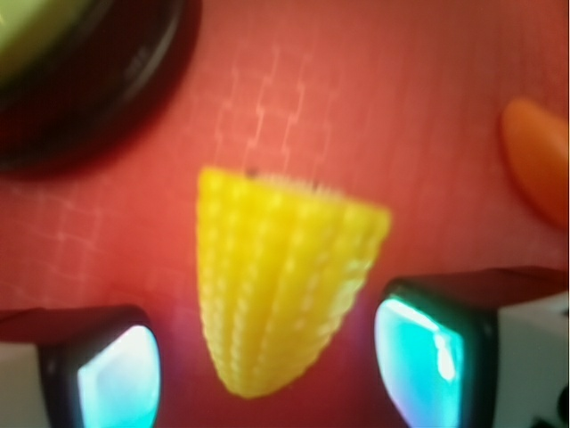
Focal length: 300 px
Let me know the depth of point 488,119.
1) 0.069 m 2) 0.119 m
Answer:
1
Estimate the camera's range to point 294,44.
1) 0.268 m 2) 0.518 m 3) 0.139 m 4) 0.072 m
Answer:
4
Judging from the image, how far is point 294,44 from point 411,94?
1) 0.063 m 2) 0.251 m 3) 0.126 m 4) 0.031 m
Answer:
4
Guess how far point 411,94 is from the lens.
1) 0.137 m 2) 0.018 m 3) 0.070 m 4) 0.036 m
Answer:
3
what depth is point 181,250 at
1) 0.069 m 2) 0.036 m 3) 0.019 m 4) 0.132 m
Answer:
1
